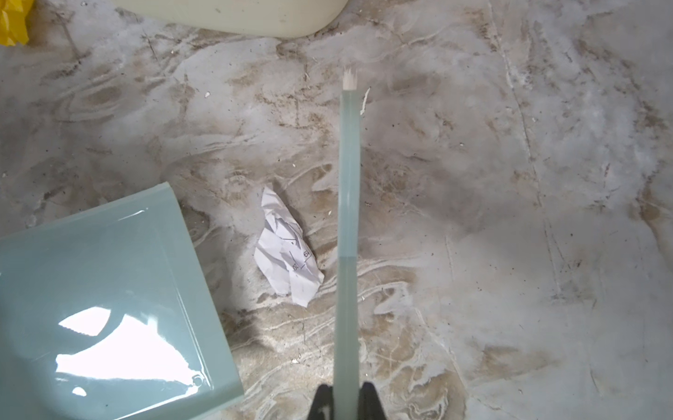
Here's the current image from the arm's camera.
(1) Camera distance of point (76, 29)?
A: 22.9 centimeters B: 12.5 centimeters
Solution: A
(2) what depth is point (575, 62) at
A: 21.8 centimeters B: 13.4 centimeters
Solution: A
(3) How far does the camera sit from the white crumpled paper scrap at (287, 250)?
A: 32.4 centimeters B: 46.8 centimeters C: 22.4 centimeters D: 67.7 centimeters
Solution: C
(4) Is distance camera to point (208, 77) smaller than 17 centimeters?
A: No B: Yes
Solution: A
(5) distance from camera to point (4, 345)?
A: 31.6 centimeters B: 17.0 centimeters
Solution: B
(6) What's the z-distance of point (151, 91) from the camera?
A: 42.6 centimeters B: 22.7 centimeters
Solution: B
